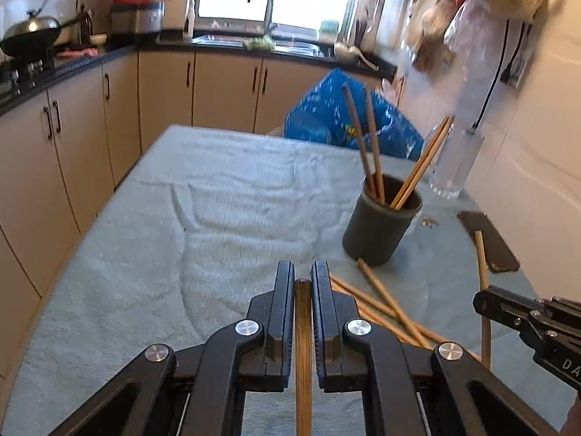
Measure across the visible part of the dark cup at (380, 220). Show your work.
Physical size ≈ 11.6 cm
Edges: (364, 259), (398, 180)
Apparent size = sqrt((398 - 364)^2 + (259 - 180)^2) = 86 px
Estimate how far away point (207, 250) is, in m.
0.346
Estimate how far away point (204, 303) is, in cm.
28.4
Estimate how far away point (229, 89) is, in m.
1.476
